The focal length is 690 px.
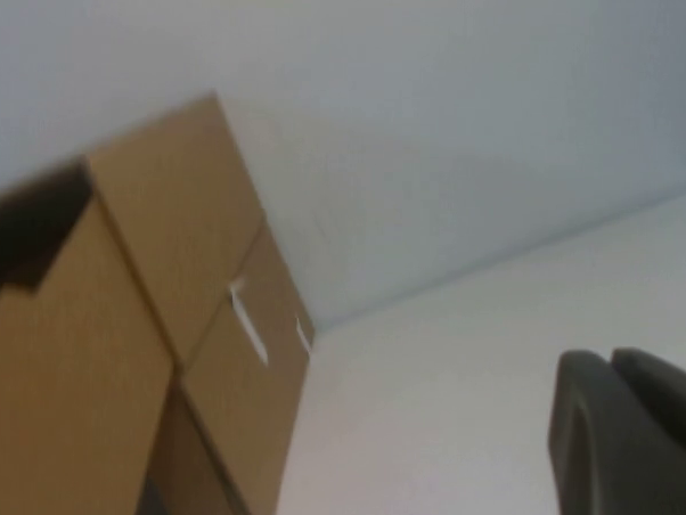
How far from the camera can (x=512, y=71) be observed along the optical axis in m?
0.646

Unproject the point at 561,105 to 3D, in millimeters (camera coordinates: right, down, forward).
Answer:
(207, -144, 661)

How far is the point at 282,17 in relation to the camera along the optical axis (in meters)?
0.624

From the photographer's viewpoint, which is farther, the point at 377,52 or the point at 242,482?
the point at 377,52

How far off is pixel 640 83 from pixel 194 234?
0.440 metres

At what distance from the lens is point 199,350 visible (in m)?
0.461

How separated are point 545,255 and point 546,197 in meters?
0.059

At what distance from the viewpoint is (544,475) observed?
42.0cm

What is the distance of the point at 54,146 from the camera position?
67.4 centimetres

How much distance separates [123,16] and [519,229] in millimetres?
430

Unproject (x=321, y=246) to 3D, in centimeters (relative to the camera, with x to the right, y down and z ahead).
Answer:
(-2.2, -1.1, 71.8)

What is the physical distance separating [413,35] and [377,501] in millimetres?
404

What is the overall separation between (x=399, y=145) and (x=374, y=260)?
0.125 metres

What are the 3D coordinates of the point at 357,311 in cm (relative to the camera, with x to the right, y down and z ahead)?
(1.6, 5.9, 74.8)

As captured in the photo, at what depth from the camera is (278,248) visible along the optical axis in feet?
2.313

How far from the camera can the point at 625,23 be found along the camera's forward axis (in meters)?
0.629

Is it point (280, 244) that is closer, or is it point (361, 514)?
point (361, 514)

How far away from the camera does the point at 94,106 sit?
0.660 m

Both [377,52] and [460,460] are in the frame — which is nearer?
[460,460]

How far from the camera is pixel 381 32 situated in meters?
0.629

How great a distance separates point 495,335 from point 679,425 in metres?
0.533
